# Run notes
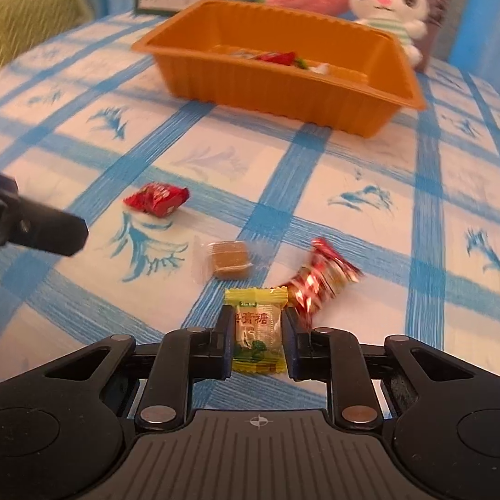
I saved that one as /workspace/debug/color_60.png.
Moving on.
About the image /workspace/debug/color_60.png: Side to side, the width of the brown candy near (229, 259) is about 0.023 meters.
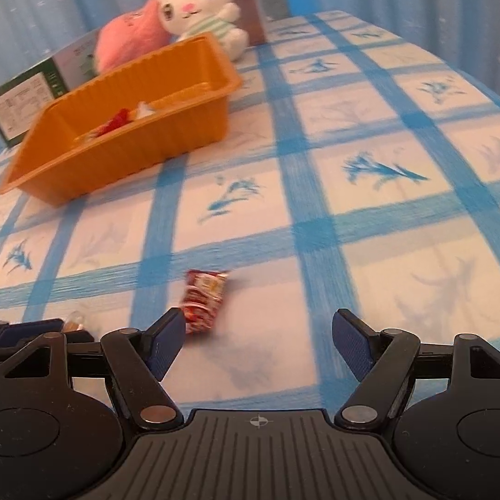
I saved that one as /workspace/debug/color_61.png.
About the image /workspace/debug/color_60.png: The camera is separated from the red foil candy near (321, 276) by 0.184 meters.
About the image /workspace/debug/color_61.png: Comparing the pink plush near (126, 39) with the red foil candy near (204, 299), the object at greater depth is the pink plush.
